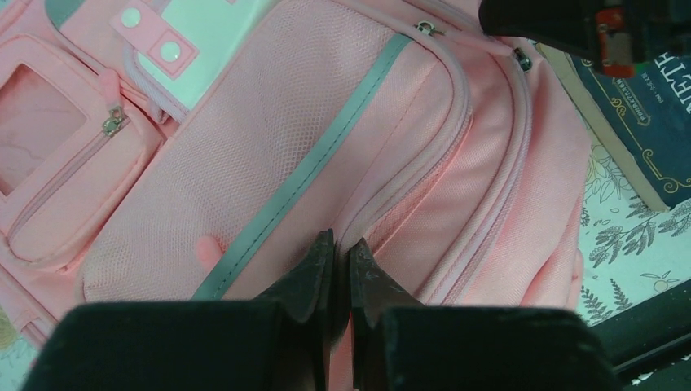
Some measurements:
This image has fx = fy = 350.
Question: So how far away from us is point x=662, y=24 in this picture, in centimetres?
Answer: approx. 8.0 centimetres

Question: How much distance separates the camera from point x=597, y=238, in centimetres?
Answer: approx. 24.6 centimetres

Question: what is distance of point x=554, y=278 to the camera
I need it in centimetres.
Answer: approx. 16.9 centimetres

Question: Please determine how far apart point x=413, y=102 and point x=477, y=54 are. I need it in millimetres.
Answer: approx. 47 millimetres

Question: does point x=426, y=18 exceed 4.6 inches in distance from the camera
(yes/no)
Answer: yes

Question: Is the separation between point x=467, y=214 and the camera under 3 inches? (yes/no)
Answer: no

